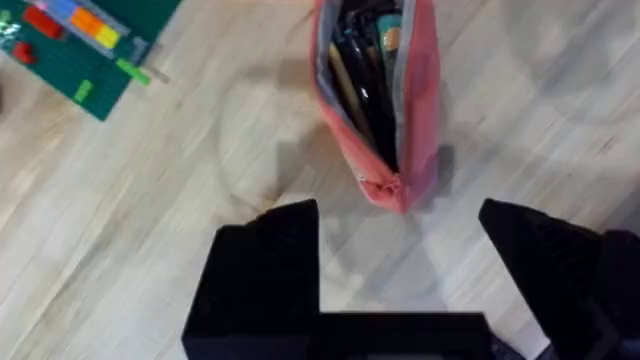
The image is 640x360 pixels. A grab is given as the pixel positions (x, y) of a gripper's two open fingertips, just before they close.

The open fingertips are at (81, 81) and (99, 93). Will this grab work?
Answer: Yes

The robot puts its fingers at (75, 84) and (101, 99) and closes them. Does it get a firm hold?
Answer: Yes

